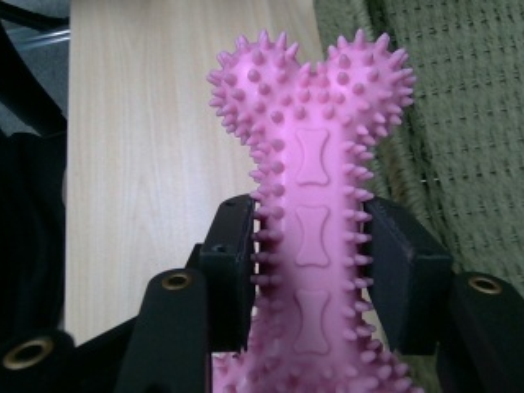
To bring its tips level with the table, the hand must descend 6.2 in.
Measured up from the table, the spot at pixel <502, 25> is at 0.0 in.
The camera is 10.6 in above the table.
